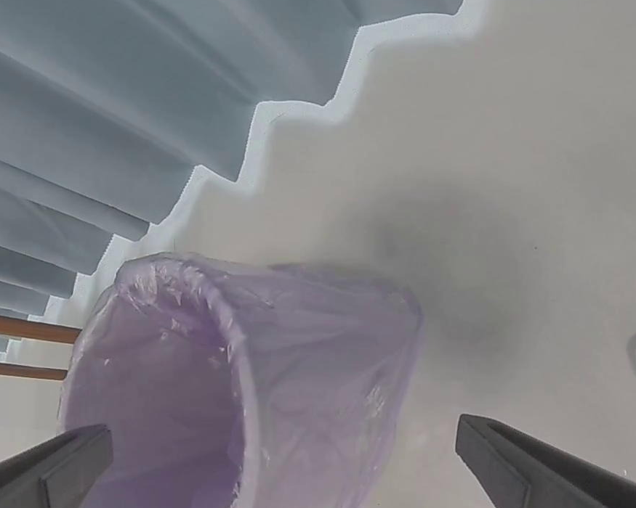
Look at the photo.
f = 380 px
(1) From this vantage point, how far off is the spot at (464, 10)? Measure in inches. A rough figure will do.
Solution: 17 in
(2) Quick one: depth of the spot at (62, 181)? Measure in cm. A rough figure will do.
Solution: 50 cm
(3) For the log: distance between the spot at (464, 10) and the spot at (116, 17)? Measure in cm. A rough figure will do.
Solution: 45 cm
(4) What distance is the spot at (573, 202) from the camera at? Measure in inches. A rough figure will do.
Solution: 13 in
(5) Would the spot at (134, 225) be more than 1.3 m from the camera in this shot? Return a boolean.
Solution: false
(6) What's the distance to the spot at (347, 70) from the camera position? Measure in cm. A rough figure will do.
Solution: 52 cm
